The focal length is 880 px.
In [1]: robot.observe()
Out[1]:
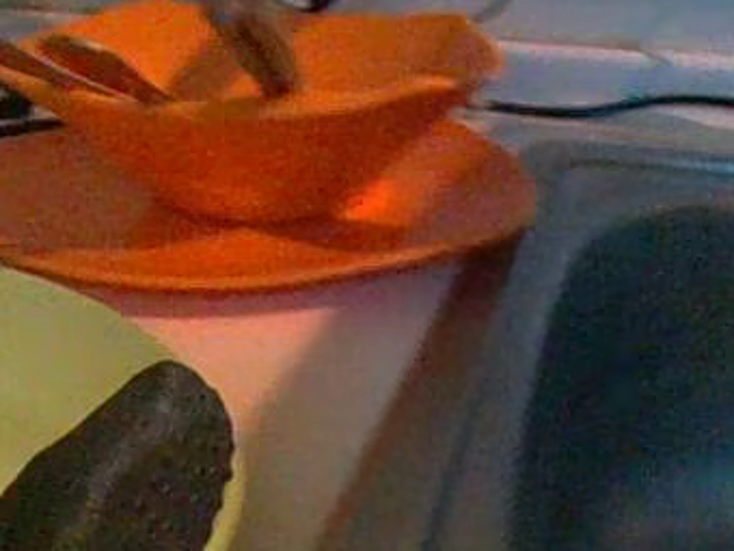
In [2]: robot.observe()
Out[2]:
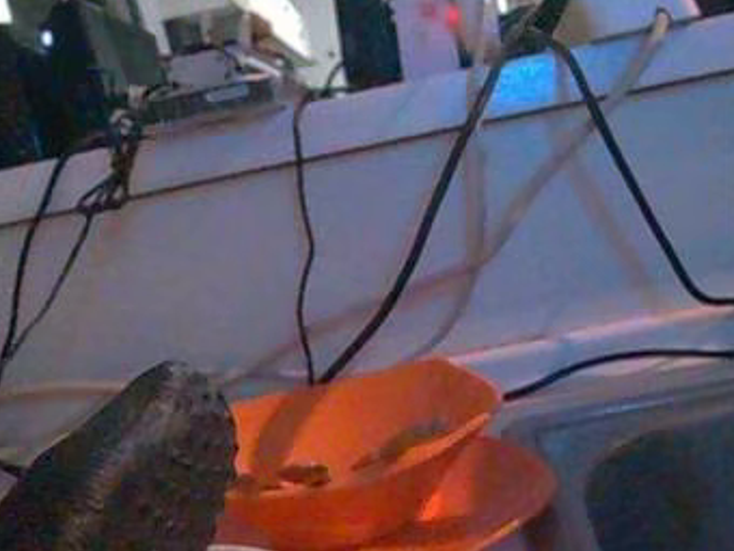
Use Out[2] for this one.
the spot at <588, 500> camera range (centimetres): 45
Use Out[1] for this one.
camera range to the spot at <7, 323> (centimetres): 24
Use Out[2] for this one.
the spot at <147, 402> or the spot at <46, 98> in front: spot at <147, 402>
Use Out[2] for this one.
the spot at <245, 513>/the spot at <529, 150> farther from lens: spot at <529, 150>
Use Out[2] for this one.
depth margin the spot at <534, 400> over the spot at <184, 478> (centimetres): 51
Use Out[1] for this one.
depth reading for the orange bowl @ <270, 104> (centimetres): 27
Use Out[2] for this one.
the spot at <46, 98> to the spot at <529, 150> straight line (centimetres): 36
